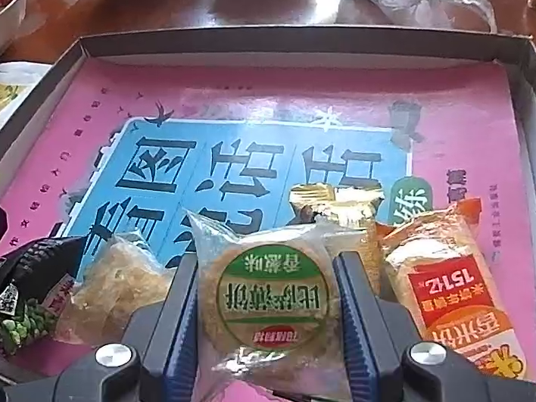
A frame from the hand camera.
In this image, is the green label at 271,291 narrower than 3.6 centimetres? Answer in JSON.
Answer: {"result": true}
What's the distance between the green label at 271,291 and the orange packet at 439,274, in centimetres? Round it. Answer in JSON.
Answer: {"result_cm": 8}
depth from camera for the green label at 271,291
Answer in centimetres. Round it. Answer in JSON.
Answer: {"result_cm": 10}
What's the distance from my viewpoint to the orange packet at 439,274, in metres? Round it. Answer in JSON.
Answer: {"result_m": 0.15}
